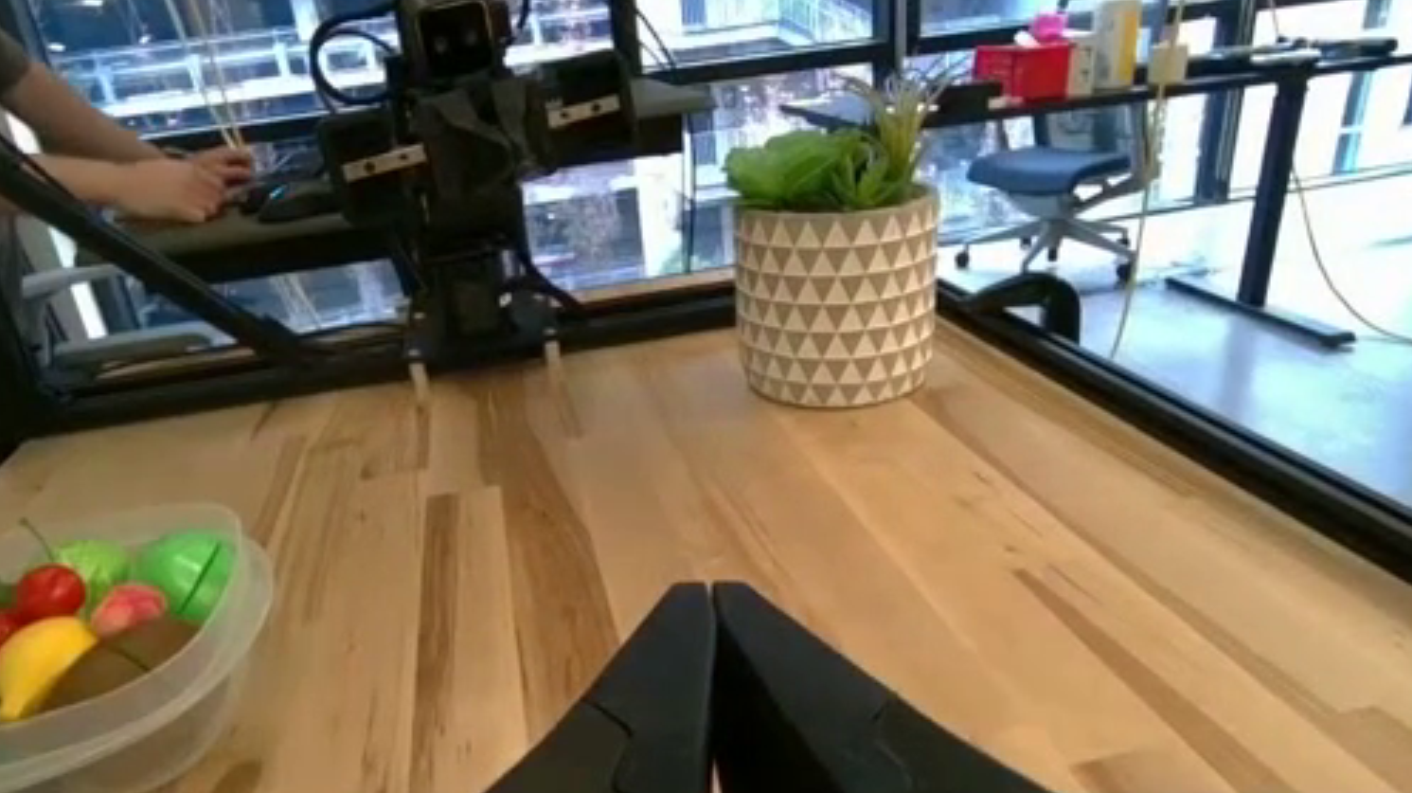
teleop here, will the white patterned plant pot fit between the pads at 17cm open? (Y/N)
Y

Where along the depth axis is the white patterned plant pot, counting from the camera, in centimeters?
56.4cm

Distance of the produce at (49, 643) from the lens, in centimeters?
35.4cm

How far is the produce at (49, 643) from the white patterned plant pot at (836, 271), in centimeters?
44.9cm

